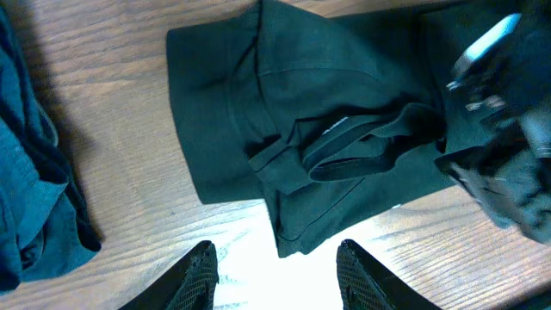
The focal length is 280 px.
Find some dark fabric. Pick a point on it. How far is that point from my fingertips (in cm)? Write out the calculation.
Where the fingertips would meet: at (274, 254), depth ≈ 9.5 cm
Dark fabric: at (308, 104), depth ≈ 28.2 cm
Ahead = object depth − fingertip depth = 28.2 − 9.5 = 18.7 cm
Right of the fingertips ≈ 3.2 cm
Down from the fingertips ≈ -8.5 cm
Distance = √(ahead² + right² + down²) = √(18.7² + 3.2² + (-8.5)²) = 20.8 cm
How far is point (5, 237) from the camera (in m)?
0.215
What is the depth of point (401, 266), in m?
0.308
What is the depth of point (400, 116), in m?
0.255
